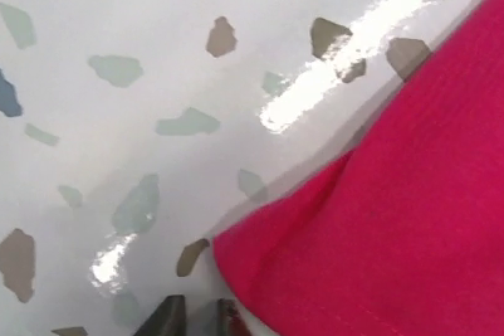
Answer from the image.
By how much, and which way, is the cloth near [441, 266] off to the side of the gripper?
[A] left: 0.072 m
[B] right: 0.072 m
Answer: [B] right: 0.072 m
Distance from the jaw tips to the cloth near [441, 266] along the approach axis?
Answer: 0.007 m.
